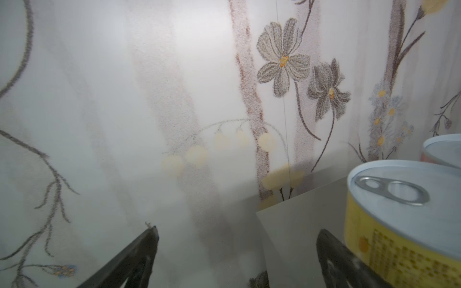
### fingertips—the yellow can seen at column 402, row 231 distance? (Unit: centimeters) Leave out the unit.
8.1

